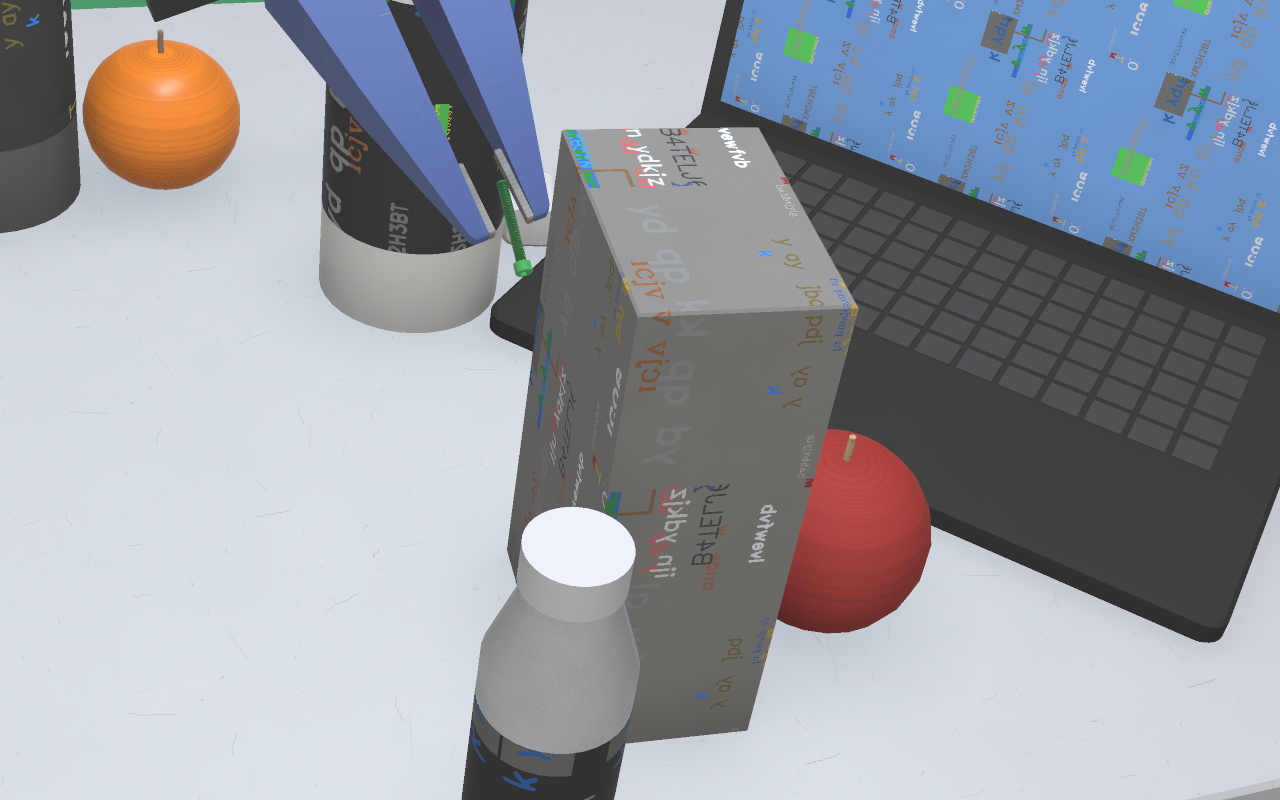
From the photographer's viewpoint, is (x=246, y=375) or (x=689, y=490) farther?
(x=246, y=375)

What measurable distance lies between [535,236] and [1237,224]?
31.3cm

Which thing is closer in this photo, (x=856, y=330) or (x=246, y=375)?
(x=246, y=375)

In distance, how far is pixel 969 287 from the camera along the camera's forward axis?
0.838 metres

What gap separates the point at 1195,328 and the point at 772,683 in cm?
30.5

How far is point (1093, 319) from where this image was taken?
0.834 meters

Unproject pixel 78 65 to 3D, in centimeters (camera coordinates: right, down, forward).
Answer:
(-27.1, -16.2, 90.4)

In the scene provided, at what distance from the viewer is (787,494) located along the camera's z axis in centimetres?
56.2

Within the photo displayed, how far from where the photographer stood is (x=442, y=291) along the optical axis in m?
0.768

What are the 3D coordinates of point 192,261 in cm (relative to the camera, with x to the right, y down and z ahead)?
(-19.0, -5.9, 79.4)

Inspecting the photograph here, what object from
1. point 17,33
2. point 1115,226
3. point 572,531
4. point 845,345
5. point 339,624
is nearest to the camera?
point 572,531

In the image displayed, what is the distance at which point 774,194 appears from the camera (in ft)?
1.836

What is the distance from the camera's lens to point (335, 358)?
2.484ft

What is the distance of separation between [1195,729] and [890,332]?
0.221m

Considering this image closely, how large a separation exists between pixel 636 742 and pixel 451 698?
64 millimetres

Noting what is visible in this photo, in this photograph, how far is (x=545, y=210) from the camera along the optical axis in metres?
0.492

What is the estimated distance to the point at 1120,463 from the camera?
2.480 feet
